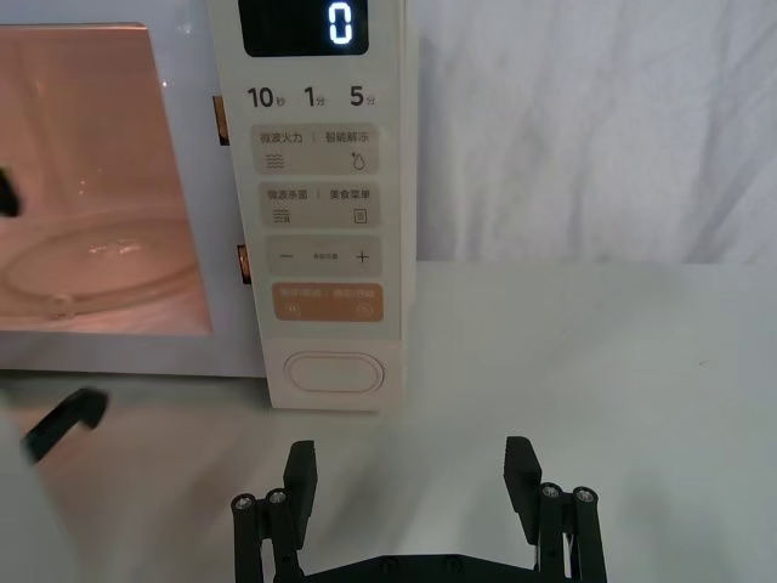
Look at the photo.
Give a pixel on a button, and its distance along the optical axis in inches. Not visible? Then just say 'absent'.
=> column 334, row 373, 11 inches
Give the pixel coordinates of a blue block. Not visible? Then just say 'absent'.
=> absent
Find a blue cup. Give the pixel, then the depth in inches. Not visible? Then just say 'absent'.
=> absent
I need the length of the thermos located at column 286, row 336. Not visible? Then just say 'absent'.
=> absent
